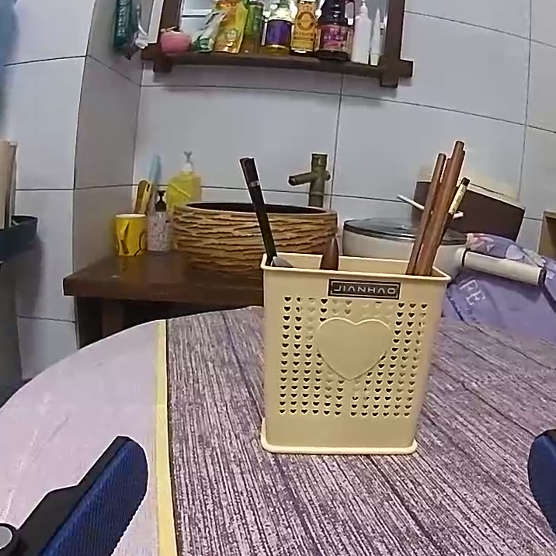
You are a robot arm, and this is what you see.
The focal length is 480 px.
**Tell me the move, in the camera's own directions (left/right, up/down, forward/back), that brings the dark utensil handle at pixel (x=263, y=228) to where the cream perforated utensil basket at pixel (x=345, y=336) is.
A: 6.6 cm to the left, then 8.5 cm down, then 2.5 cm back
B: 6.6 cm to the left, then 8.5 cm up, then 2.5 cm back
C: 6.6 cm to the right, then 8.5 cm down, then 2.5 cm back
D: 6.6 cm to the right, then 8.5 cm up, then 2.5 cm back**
C

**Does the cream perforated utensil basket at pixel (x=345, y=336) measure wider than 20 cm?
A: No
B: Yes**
A

